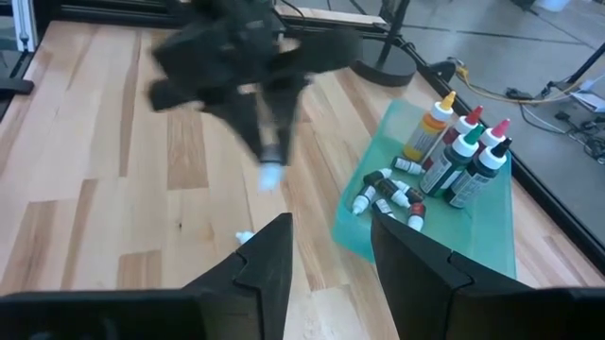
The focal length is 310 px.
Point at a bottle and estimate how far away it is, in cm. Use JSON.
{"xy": [455, 159], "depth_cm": 38.7}
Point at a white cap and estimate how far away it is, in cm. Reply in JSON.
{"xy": [490, 161], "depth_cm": 37.4}
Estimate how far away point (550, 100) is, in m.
2.809
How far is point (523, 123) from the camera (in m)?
2.494
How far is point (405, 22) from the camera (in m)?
3.412
